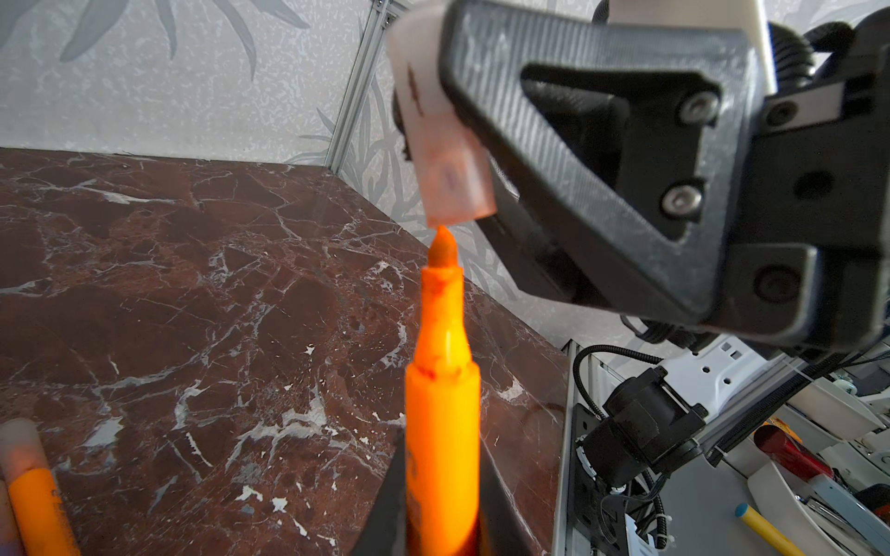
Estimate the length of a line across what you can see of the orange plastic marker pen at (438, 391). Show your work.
Actual size ≈ 1.4 cm
Endpoints: (405, 391), (480, 391)
Size in pixels = 480 - 405 = 75 px
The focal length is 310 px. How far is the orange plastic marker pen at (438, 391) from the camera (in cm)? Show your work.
Distance = focal length × actual size / size in pixels = 310 × 1.4 / 75 = 5.8 cm
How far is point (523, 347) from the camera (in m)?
0.580
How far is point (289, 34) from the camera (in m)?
0.576
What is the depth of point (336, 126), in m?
0.784
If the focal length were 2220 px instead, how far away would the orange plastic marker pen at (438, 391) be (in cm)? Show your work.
Distance = focal length × actual size / size in pixels = 2220 × 1.4 / 75 = 41.4 cm
